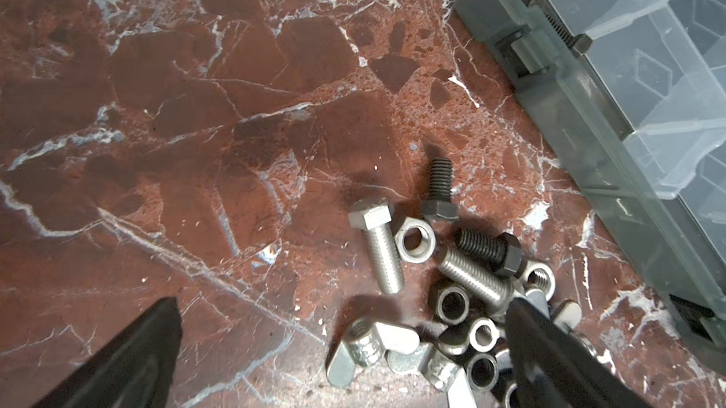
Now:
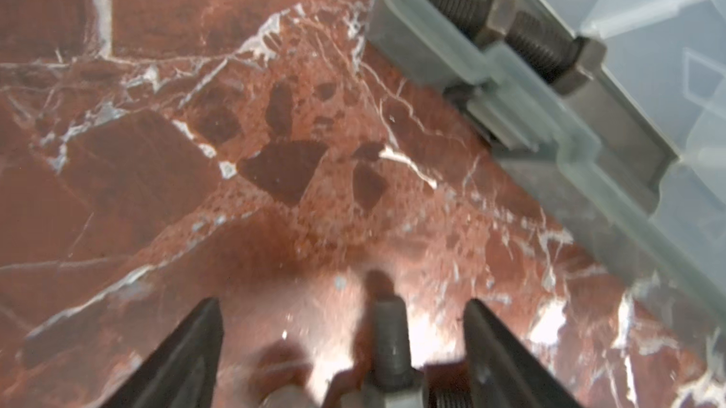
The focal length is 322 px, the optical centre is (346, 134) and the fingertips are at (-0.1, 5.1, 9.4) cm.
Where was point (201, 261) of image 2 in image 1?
[338, 109]
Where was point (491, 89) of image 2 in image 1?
[527, 32]
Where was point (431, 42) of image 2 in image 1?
[501, 0]
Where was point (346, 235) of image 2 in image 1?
[421, 120]
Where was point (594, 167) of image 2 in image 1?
[575, 80]
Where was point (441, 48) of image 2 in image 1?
[506, 4]
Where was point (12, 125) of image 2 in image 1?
[258, 6]
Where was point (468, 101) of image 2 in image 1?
[512, 42]
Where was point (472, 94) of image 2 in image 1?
[515, 37]
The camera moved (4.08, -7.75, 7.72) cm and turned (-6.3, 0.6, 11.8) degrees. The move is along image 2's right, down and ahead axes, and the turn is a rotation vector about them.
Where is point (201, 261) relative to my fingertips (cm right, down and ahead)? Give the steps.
Same point in image 1: (338, 109)
Lens distortion: small
With the camera's turn undone = (338, 109) rotated by (6.3, -0.6, -11.8) degrees = (326, 76)
Parallax in y = 76 - 261 = -185 px
Pixels from centre = 76 - 134 = -58 px
Depth = (focal length × move down - pixels from centre × move ahead) / parallax = (322 × (-7.75) - (-58) × 7.72) / (-185) = (-2495.5 - (-447.76)) / (-185) = -2047.74 / (-185) = 11.1 cm
Right of the camera ≈ -5.0 cm
Down from the camera ≈ 4.1 cm
Offset = (right, down, depth) - fingertips = (-5.0, 4.1, 11.1) - (-0.1, 5.1, 9.4) = (-4.9, -1.0, 1.7) cm
Between the fingers? no
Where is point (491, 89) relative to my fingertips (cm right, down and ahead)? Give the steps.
Same point in image 1: (527, 32)
Lens distortion: small, but non-square pixels can throw off triangulation
Estimated depth ≈ 8.8 cm
Right of the camera = (x - centre x) × depth / focal length = (491 - 346) × 8.8 / 322 = 4.0 cm
Down from the camera = (y - centre y) × depth / focal length = (89 - 134) × 8.8 / 322 = -1.2 cm
Offset = (right, down, depth) - fingertips = (4.0, -1.2, 8.8) - (-0.1, 5.1, 9.4) = (4.1, -6.3, -0.6) cm
Between the fingers? no
